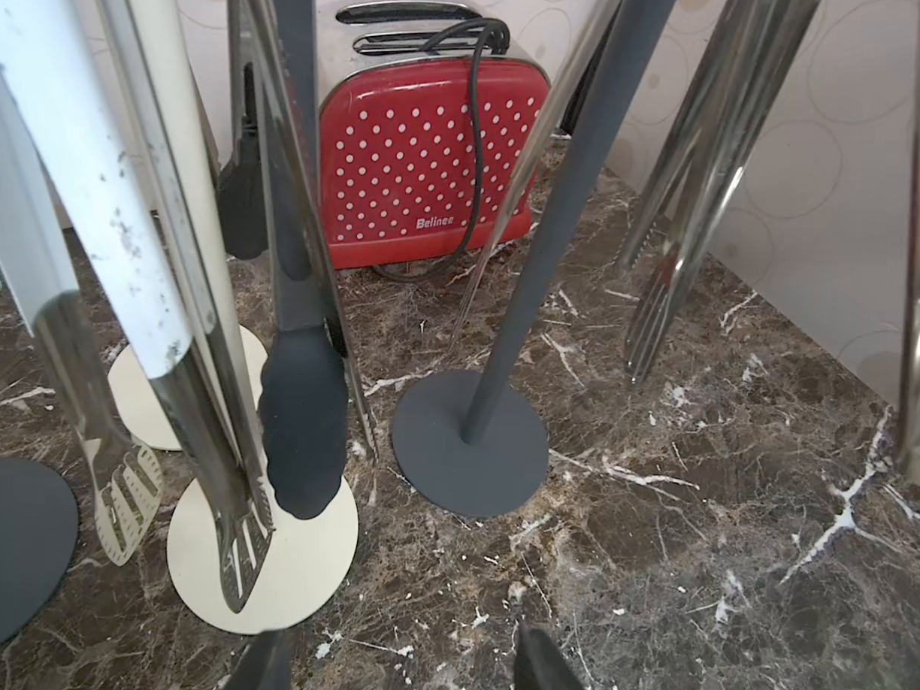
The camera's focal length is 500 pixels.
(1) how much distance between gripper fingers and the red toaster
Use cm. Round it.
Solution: 44 centimetres.
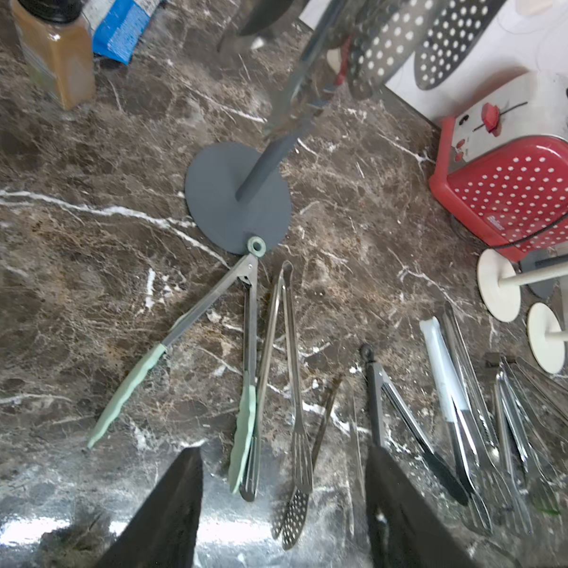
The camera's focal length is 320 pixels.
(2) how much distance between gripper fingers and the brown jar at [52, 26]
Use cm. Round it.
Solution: 33 centimetres.
